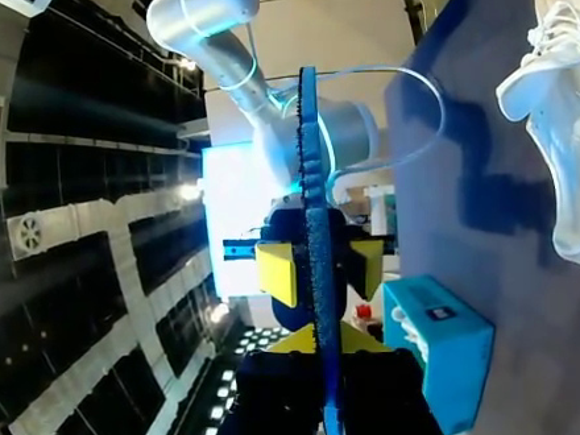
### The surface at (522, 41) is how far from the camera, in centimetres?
21.8

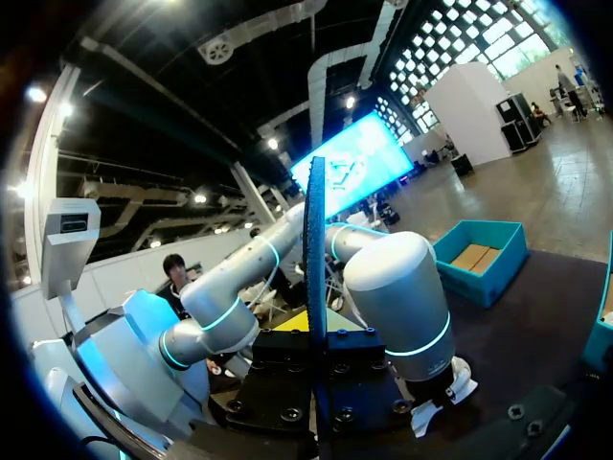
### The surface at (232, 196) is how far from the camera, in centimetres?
674.2

